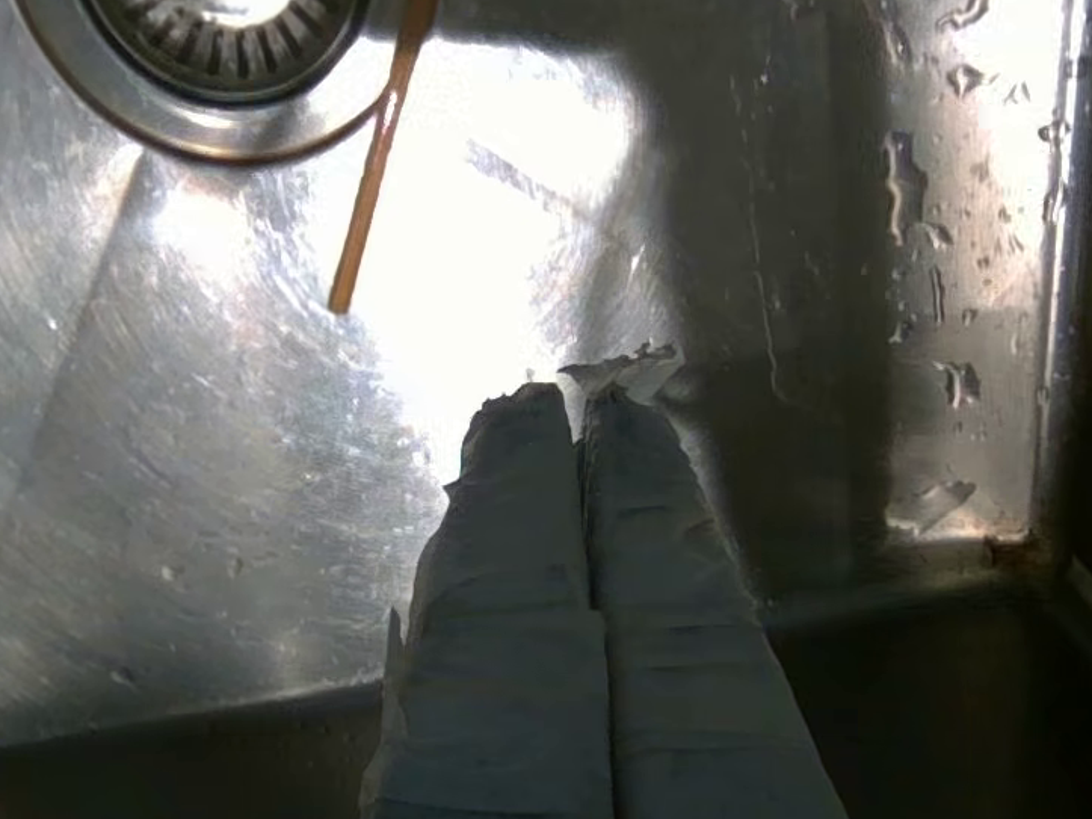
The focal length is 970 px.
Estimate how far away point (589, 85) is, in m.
0.289
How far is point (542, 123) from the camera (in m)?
0.294
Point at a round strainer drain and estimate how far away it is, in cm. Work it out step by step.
Position in the image: (219, 35)
Opposite edges: (44, 47), (391, 47)
Apparent size = 391 - 44 = 347 px
Real size ~ 10.2 cm
Distance from the camera = focal length * real size / apparent size = 970 * 10.2 / 347 = 28.5 cm
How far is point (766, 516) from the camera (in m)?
0.347
